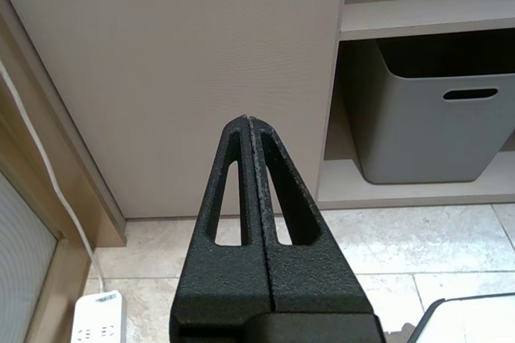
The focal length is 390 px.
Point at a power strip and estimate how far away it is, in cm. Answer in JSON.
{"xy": [100, 308], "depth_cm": 74.5}
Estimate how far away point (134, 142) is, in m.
0.68
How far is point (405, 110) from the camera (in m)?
0.66
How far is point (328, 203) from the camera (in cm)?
83.7
